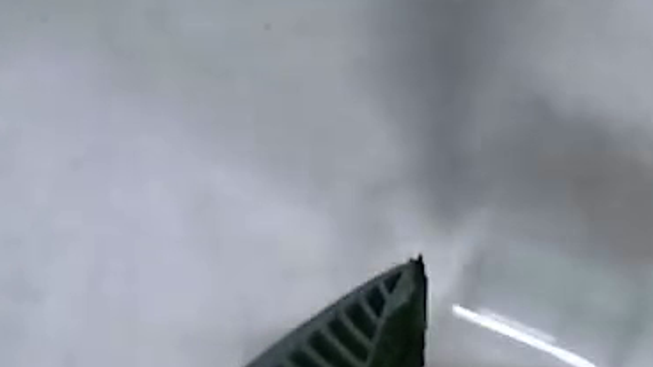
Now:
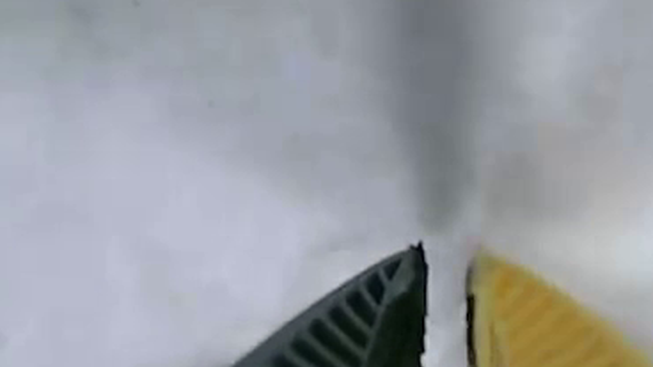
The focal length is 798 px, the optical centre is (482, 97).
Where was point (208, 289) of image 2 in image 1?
[259, 216]
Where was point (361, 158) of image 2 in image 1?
[424, 64]
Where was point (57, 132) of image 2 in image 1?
[103, 43]
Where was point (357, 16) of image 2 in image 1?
out of view
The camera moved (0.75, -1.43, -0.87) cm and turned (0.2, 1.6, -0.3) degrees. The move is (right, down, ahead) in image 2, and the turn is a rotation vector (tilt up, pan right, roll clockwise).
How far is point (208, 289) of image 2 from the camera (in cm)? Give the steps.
In image 1: (259, 216)
Lens distortion: small
Without the rotation = (259, 216) rotated by (-0.2, -1.6, 0.3) degrees = (234, 219)
Disparity in y = 219 - 289 = -70 px
Pixels from centre = 219 - 97 = 122 px
Depth = (focal length * move down - pixels from centre * move ahead) / disparity = (798 * (-1.43) - 122 * (-0.87)) / (-70) = (-1141.14 - (-106.14)) / (-70) = -1035 / (-70) = 14.8 cm
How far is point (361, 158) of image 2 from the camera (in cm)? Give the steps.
In image 1: (424, 64)
Lens distortion: small
Without the rotation = (424, 64) rotated by (-0.2, -1.6, 0.3) degrees = (402, 66)
Disparity in y = 66 - 158 = -92 px
Pixels from centre = 66 - 97 = -31 px
Depth = (focal length * move down - pixels from centre * move ahead) / disparity = (798 * (-1.43) - (-31) * (-0.87)) / (-92) = (-1141.14 - 26.97) / (-92) = -1168.11 / (-92) = 12.7 cm
